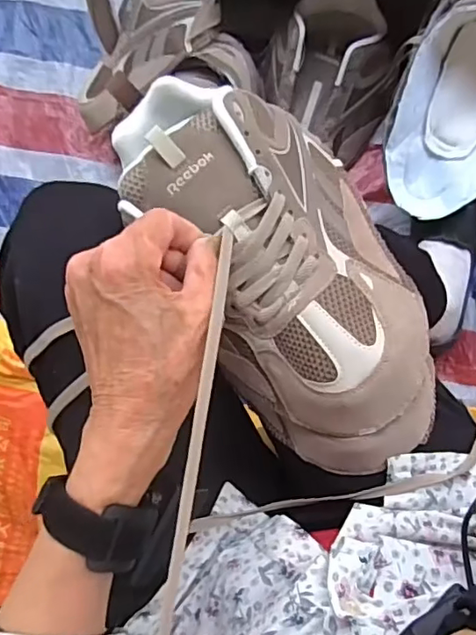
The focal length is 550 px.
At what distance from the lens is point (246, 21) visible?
30.62 inches

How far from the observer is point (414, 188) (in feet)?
2.33

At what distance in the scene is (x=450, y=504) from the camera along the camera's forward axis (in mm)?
336

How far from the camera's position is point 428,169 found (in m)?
0.71

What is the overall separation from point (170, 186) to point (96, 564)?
0.21 metres

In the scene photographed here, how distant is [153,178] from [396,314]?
16.4 centimetres

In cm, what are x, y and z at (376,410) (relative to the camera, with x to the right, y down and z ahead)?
(8.4, 5.8, 31.6)

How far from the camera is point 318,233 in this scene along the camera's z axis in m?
0.35

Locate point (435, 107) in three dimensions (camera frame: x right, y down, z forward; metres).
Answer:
(0.243, -0.243, 0.690)

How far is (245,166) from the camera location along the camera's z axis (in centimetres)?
34.6

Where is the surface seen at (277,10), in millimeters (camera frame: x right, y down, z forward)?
(59, -373, 760)

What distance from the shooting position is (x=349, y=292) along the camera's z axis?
337 millimetres

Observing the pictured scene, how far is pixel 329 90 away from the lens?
0.74 meters

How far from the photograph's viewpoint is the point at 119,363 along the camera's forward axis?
0.27m
